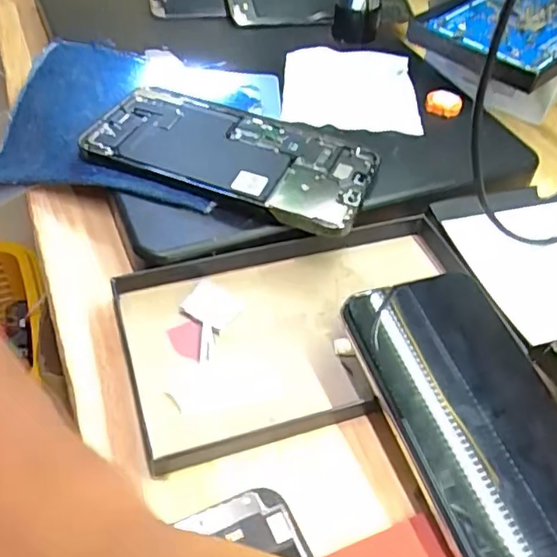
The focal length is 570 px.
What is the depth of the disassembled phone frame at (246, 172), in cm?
32.2
